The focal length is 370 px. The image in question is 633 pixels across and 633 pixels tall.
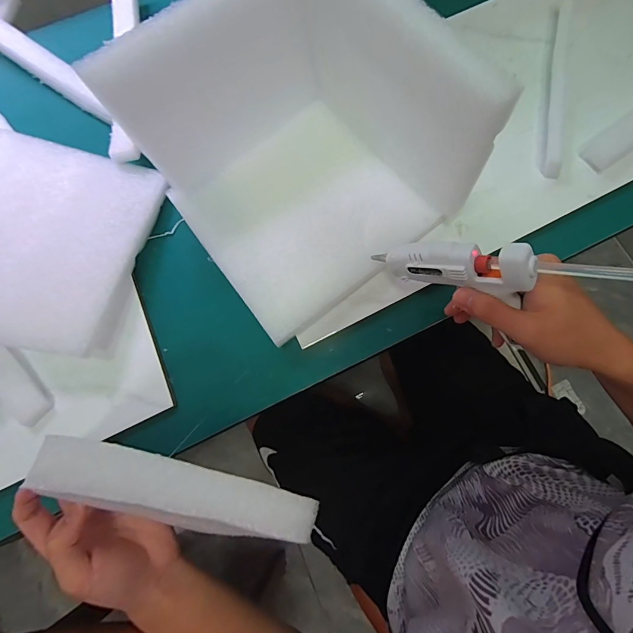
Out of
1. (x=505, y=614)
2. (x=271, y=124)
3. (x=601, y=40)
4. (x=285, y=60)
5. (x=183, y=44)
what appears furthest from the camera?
(x=601, y=40)

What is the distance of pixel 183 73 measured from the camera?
29.6 centimetres

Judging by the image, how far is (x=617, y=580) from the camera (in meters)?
0.22

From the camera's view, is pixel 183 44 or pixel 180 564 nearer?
pixel 183 44

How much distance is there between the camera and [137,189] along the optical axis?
0.41m

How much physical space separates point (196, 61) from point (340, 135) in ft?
0.47

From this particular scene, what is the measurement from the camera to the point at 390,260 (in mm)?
312

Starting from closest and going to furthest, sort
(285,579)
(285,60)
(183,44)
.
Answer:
(183,44) → (285,60) → (285,579)

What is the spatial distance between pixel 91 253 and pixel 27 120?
0.27 meters

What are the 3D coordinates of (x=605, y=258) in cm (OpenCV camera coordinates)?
(96.6, -19.7, 113.2)

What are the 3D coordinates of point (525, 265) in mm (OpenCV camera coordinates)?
(140, -35, 233)

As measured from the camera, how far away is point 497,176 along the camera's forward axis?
0.38 m

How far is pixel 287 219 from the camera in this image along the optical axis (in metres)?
0.37

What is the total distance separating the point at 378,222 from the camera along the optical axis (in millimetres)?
357

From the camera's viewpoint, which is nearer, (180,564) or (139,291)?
(180,564)

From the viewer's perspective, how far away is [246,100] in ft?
1.09

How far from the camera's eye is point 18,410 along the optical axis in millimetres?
381

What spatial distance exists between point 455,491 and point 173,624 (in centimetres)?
30.0

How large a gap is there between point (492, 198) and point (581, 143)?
0.13 m

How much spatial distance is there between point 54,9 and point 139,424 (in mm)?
691

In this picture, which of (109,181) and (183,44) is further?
(109,181)

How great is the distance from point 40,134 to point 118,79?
28.3cm

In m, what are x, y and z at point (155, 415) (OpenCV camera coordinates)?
(-0.143, 0.087, 0.363)
